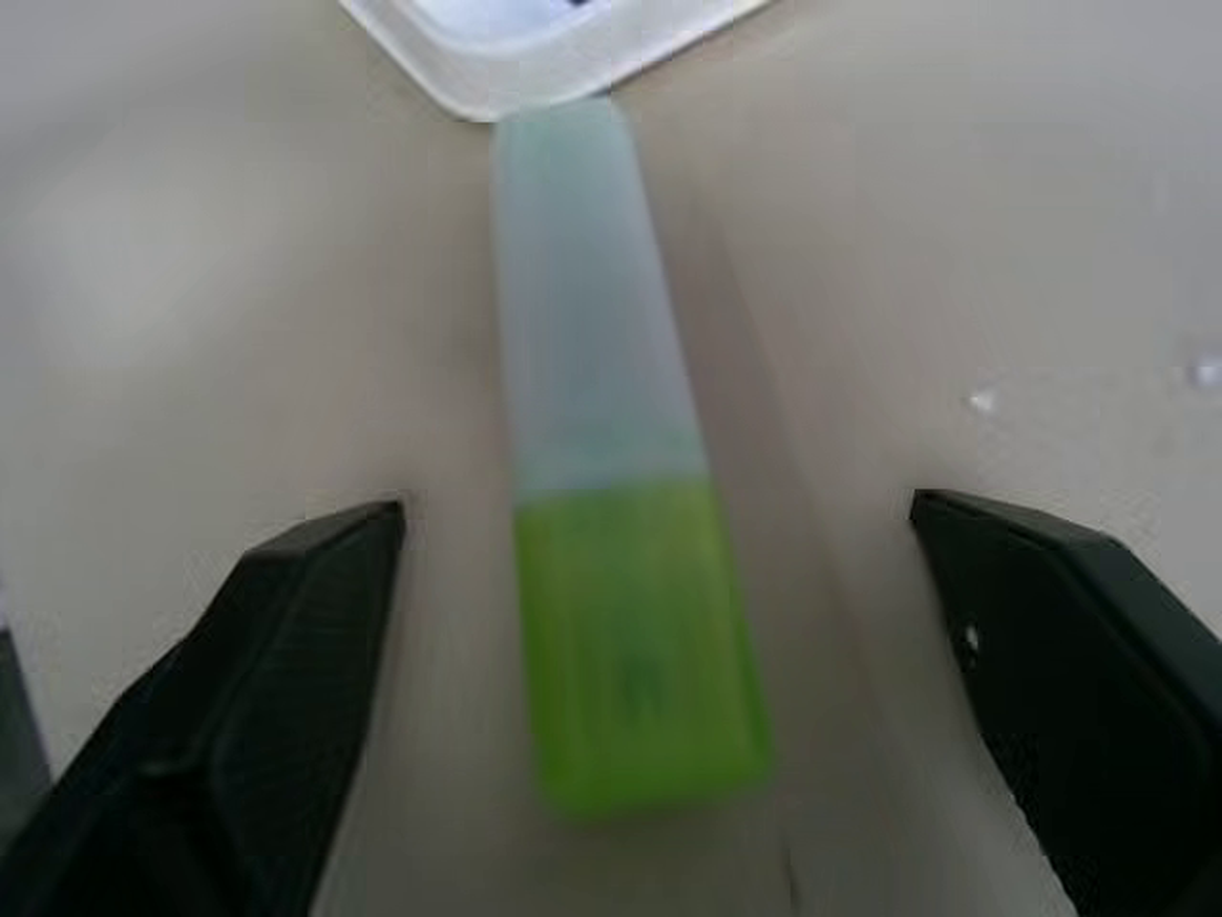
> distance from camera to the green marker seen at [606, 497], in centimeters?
The camera is 9 centimeters from the green marker seen at [606, 497].
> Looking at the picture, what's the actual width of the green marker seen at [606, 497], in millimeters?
Maybe 25 millimeters.
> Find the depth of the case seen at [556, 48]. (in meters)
Around 0.13 meters.
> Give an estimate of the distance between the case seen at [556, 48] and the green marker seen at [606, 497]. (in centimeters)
About 9 centimeters apart.
